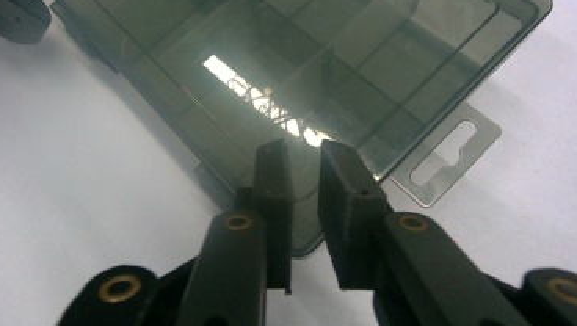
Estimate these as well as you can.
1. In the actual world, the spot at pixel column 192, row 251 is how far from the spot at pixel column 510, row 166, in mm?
151 millimeters
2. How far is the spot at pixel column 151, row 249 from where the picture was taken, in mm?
162 millimeters
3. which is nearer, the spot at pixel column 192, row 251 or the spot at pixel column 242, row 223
the spot at pixel column 242, row 223
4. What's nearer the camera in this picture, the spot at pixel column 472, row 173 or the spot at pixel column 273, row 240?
the spot at pixel column 273, row 240
